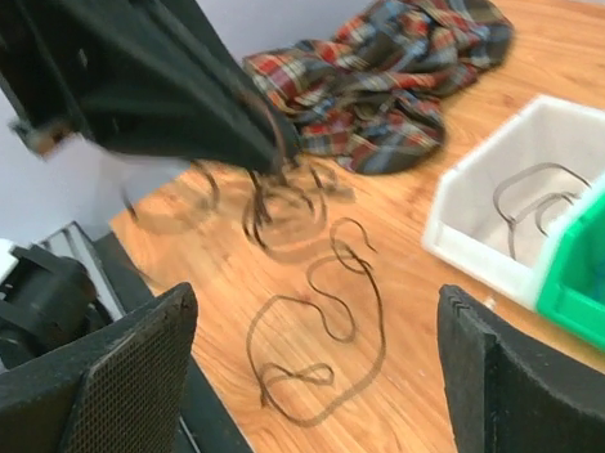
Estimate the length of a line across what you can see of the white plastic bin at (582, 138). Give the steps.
Actual size: about 18.5 cm
Opposite edges: (466, 272), (587, 107)
Size in pixels = sqrt((587 - 466)^2 + (272 - 107)^2) = 205 px
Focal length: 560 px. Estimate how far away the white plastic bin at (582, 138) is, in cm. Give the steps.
Depth = focal length * actual size / size in pixels = 560 * 18.5 / 205 = 50.5 cm
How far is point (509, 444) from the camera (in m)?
0.087
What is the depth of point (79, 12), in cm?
17.0
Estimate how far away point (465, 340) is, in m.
0.115
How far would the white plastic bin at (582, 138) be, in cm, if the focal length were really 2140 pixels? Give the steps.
Depth = focal length * actual size / size in pixels = 2140 * 18.5 / 205 = 193.1 cm
